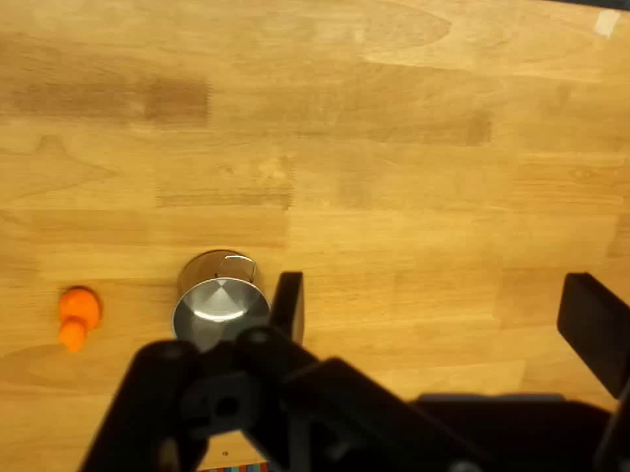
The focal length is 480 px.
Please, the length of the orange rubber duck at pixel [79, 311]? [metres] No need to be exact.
0.06

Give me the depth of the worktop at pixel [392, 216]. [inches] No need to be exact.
21

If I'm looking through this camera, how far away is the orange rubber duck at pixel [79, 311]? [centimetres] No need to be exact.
47

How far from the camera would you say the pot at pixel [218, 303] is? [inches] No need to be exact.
20

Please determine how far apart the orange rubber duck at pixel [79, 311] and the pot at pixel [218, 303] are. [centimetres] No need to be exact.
13

